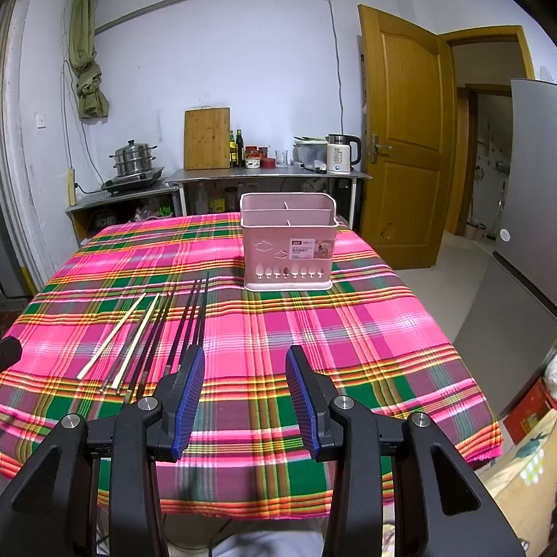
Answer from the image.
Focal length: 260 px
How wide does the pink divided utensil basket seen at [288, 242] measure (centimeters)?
Around 14.2 cm.
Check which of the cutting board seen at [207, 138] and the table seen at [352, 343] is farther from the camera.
The cutting board.
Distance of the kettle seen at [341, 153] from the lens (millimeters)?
Around 1285 mm.
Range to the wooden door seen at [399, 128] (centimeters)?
Around 125.3 cm.
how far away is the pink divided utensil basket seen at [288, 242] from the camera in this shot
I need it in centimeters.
Around 38.8 cm.
